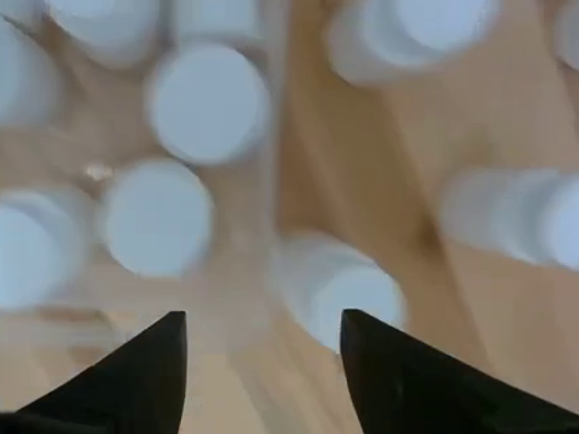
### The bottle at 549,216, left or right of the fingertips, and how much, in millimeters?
right by 110 mm

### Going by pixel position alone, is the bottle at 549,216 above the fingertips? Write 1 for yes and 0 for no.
1

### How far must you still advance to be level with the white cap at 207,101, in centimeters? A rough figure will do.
5 cm

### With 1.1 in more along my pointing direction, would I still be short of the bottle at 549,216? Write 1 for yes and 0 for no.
1

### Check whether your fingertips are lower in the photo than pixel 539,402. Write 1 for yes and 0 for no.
0

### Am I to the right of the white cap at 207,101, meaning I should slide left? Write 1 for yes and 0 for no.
1

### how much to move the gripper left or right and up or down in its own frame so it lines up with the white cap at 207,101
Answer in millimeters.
left by 17 mm / up by 52 mm

